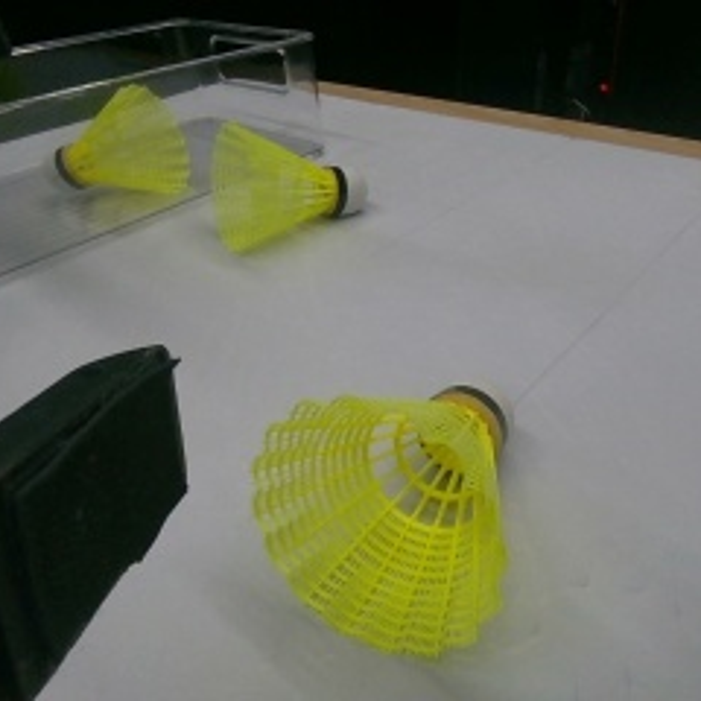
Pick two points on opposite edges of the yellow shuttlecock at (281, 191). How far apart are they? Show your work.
True size ≈ 4.8 cm
Opposite edges: (261, 243), (296, 156)
Size in pixels = √((296 − 261)² + (243 − 156)²) = 94 px
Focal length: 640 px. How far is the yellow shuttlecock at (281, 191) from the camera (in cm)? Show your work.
Distance = focal length × true size / size in pixels = 640 × 4.8 / 94 = 32.7 cm
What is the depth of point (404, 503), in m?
0.182
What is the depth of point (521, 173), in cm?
40.3
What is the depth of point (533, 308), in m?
0.274
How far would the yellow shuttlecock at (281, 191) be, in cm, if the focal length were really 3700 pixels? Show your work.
Distance = focal length × true size / size in pixels = 3700 × 4.8 / 94 = 188.9 cm
